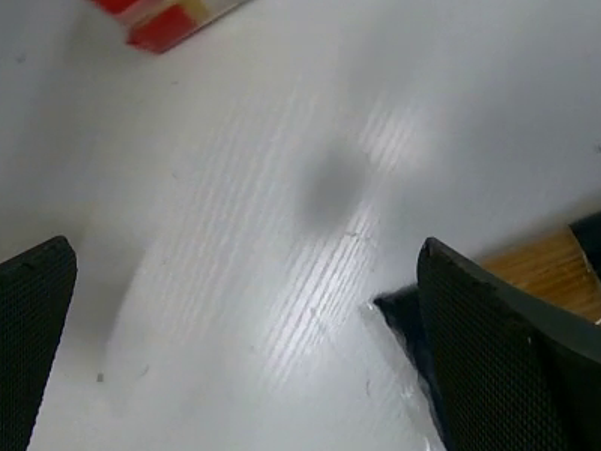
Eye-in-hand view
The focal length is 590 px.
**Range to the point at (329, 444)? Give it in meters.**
0.318 meters

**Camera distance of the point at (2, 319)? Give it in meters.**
0.107 meters

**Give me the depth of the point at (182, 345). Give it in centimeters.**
33.1 centimeters

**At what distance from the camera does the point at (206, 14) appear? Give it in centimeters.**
28.5 centimeters

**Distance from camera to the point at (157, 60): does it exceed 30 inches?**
No

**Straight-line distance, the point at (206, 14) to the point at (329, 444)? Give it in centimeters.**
23.0 centimeters

